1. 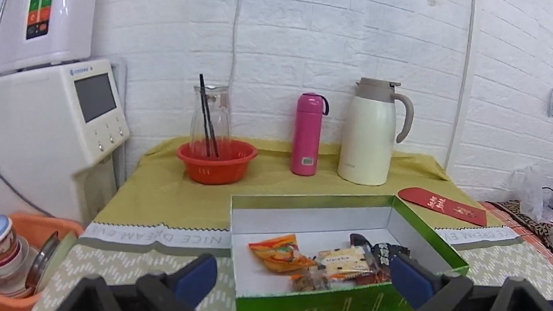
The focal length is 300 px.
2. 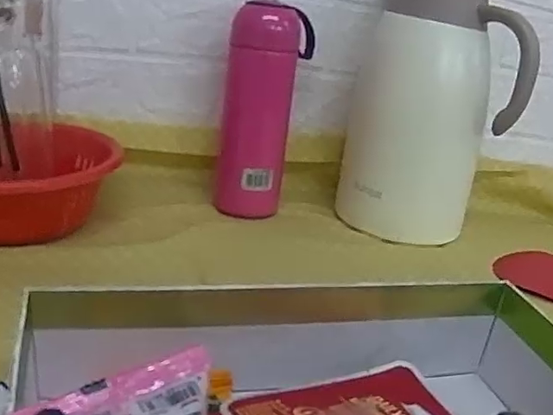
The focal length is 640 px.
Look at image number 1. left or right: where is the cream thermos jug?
Right.
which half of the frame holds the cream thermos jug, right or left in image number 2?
Right.
